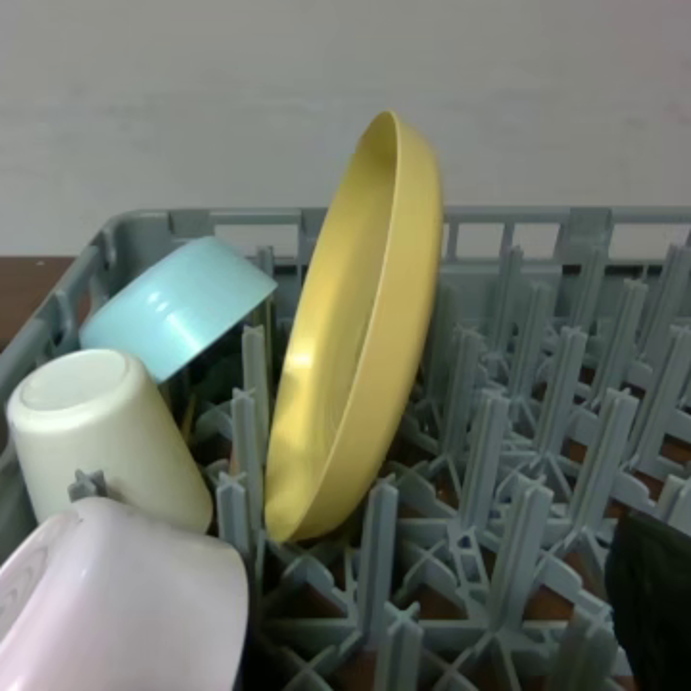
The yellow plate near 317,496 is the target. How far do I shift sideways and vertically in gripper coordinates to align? It's 0.4 in right and 2.4 in down in the gripper's frame.
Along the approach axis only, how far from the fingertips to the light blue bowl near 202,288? 8.8 in more.
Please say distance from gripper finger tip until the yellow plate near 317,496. Estimated at 4.4 in.
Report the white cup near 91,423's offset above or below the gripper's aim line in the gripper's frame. For the arm to point straight at the white cup near 91,423, its up/down shift in the tool frame is 2.1 in down.
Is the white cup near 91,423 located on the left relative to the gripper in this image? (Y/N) Y
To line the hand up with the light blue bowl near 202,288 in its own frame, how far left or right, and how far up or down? Move 1.7 in left and 1.3 in down.
